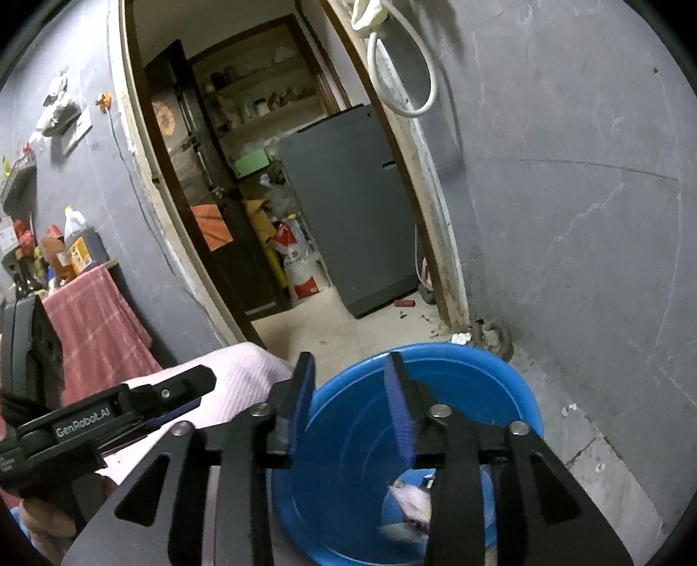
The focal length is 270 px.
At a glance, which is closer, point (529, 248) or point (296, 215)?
point (529, 248)

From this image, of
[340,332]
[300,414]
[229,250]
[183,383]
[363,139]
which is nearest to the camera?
[300,414]

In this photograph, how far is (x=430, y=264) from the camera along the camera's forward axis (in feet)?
2.877

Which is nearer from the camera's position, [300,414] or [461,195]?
[300,414]

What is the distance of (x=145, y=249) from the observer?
2.025 ft

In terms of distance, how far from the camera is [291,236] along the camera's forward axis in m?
1.565

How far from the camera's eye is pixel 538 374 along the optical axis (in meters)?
0.597

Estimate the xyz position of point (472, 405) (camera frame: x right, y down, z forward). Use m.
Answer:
(0.152, 0.138, 0.274)

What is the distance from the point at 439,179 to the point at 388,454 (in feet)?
2.175

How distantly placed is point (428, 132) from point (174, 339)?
38.50 inches

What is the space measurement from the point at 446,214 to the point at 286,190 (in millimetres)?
1120

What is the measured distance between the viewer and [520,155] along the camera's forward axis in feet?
1.329

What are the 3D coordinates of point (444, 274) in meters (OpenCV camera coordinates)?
(0.315, -0.048, 0.810)

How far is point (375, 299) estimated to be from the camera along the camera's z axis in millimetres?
1203

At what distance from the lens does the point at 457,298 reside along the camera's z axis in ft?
2.721

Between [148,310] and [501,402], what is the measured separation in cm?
90.7

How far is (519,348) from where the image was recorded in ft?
2.295

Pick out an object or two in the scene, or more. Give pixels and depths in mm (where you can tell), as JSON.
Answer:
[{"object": "red towel", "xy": [95, 321]}, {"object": "bucket", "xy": [470, 391], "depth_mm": 271}]
